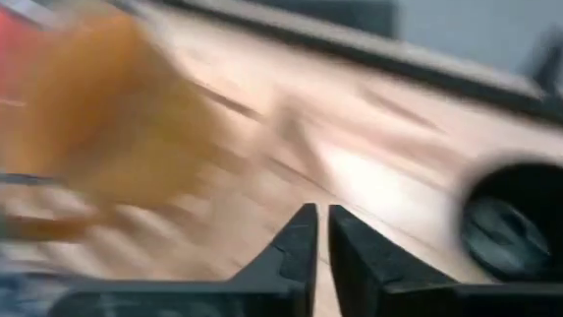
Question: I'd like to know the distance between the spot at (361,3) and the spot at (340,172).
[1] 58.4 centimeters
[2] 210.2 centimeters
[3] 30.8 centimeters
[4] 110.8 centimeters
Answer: [1] 58.4 centimeters

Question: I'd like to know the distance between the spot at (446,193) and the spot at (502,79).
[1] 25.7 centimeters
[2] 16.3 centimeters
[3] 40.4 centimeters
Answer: [2] 16.3 centimeters

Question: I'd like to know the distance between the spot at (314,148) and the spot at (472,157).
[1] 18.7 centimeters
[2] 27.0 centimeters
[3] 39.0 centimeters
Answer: [1] 18.7 centimeters

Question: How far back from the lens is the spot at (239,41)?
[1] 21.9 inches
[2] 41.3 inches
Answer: [1] 21.9 inches

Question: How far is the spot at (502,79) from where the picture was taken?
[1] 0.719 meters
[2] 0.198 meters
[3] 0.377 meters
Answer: [3] 0.377 meters

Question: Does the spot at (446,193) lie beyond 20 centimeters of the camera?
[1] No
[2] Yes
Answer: [2] Yes

